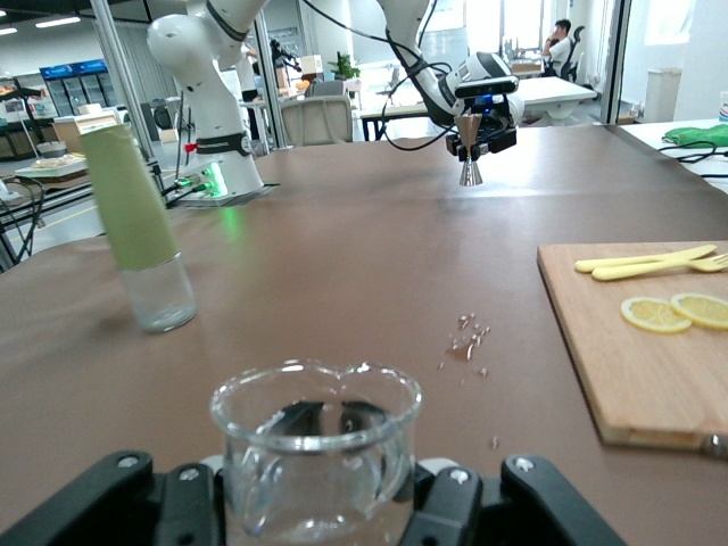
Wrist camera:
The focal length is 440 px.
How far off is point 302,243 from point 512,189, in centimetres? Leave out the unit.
45.4
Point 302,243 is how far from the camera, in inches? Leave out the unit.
29.3
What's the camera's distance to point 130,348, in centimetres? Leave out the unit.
49.9
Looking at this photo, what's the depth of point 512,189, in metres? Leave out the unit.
0.901
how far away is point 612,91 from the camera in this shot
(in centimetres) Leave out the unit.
138.4
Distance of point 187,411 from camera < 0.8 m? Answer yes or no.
yes
